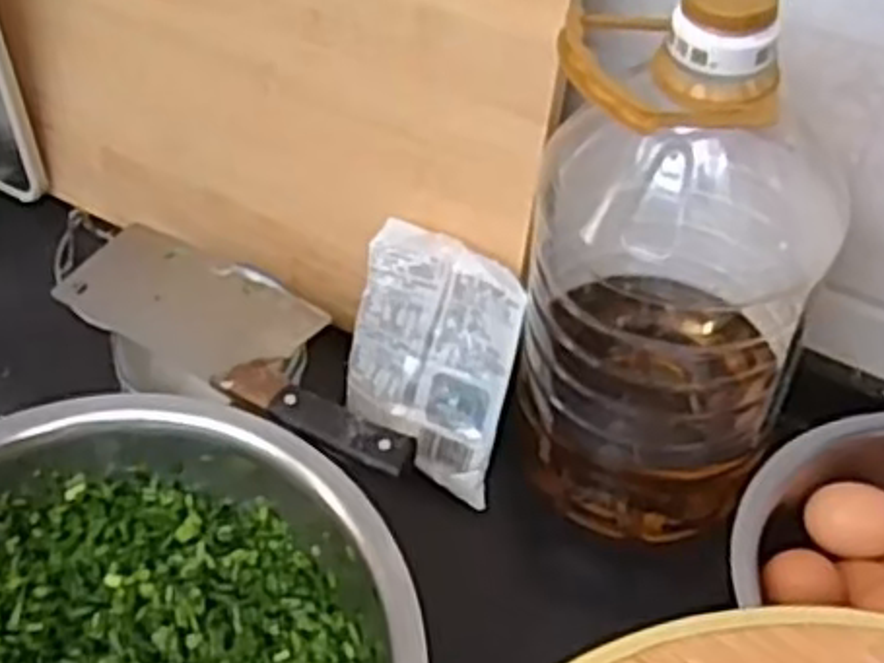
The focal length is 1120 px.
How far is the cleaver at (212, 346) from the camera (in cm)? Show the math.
Opposite edges: (57, 273), (414, 444)
Real span ≈ 25.9 cm
Span in the image = √((414 − 57)² + (444 − 273)²) = 396 px
Depth = focal length × real span ÷ span in the image = 1120 × 25.9 ÷ 396 = 73.3 cm
